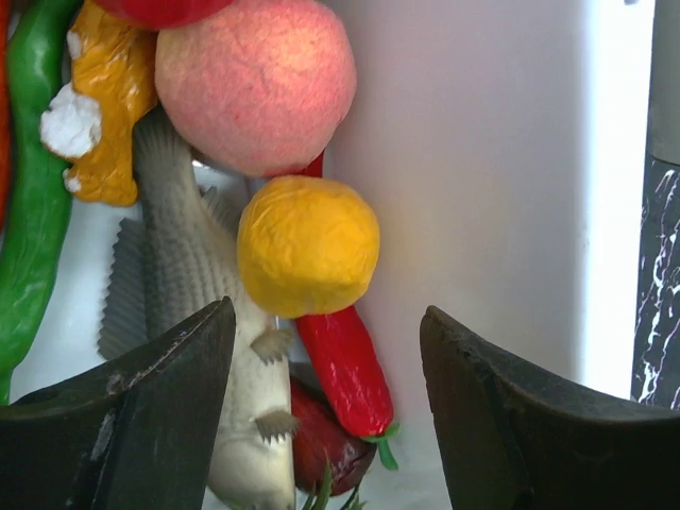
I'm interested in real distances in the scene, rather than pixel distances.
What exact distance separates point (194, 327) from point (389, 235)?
95mm

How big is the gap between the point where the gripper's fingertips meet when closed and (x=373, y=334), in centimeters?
7.5

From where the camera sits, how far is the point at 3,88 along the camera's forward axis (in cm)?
15.4

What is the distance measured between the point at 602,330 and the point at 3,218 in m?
0.21

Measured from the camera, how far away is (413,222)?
173 millimetres

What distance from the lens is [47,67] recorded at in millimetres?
153

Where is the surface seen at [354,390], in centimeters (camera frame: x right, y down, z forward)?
(0.7, 6.2, 21.0)

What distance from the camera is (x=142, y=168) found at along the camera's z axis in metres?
0.18

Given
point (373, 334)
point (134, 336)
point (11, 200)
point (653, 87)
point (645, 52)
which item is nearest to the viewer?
point (645, 52)

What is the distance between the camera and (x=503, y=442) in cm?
7.7

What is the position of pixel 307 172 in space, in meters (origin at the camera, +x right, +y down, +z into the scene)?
(-0.015, -0.037, 0.208)

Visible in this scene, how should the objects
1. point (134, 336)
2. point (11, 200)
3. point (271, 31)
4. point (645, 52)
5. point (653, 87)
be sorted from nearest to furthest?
point (645, 52), point (271, 31), point (11, 200), point (134, 336), point (653, 87)

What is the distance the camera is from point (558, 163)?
11.6 cm

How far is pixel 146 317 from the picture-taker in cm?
19.4

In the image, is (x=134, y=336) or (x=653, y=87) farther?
(x=653, y=87)

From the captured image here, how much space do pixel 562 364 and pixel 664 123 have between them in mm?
198

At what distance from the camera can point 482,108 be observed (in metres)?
0.13

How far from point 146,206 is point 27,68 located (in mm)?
61

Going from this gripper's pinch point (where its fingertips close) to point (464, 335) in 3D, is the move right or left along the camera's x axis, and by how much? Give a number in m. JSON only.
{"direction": "right", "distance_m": 0.036}

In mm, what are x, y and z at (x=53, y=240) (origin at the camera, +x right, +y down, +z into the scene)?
(-110, -6, 173)

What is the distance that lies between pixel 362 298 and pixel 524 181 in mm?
110

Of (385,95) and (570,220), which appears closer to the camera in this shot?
(570,220)

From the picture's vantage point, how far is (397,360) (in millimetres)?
206

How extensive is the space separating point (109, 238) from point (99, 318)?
0.117ft

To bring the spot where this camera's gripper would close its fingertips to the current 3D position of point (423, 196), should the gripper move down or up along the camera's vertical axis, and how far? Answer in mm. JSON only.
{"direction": "up", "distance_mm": 41}

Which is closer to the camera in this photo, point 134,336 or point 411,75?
point 411,75

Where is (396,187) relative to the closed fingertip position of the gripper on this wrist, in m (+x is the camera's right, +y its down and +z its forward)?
(0.027, -0.046, 0.028)
